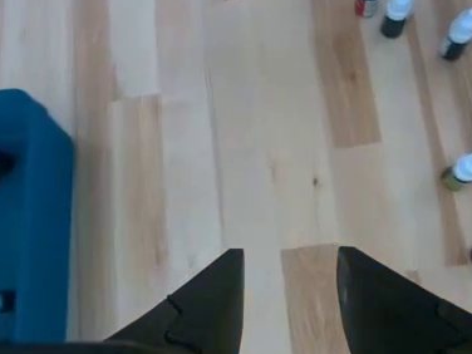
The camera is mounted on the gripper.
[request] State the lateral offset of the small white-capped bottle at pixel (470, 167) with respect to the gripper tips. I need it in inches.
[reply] 5.1 inches to the right
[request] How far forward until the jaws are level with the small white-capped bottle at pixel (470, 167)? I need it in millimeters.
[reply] 162 millimeters
